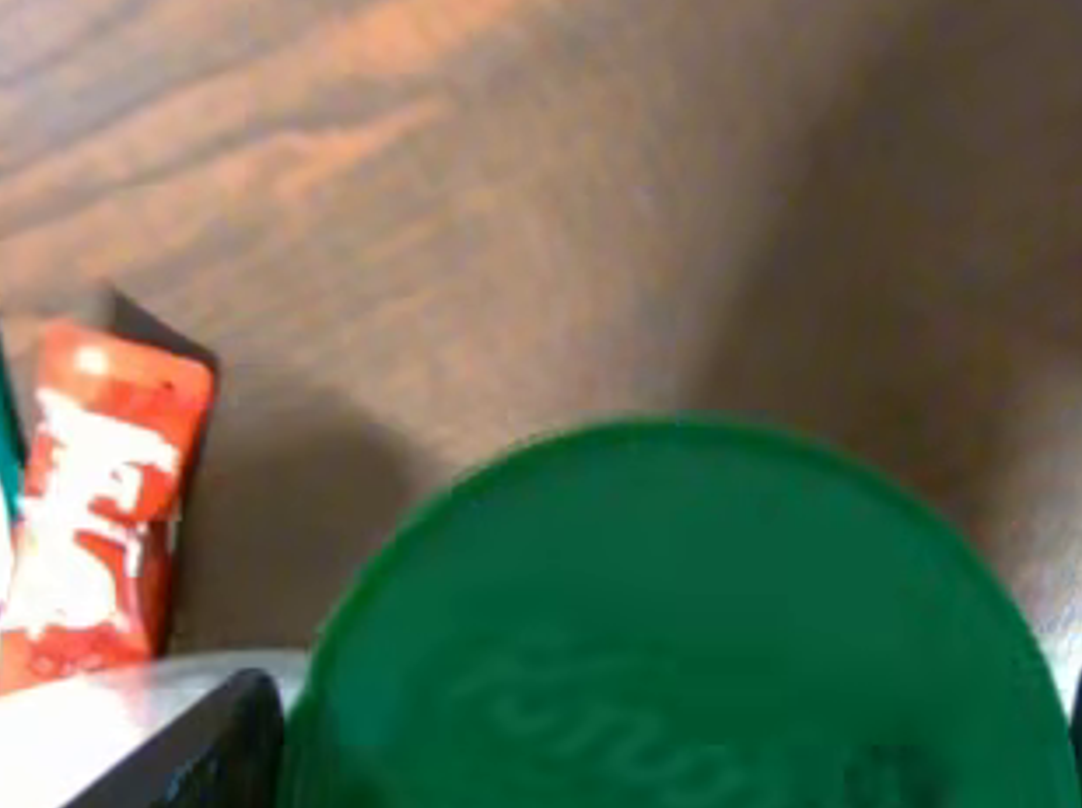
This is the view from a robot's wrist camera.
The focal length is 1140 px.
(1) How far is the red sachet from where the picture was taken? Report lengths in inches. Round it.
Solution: approximately 9 inches
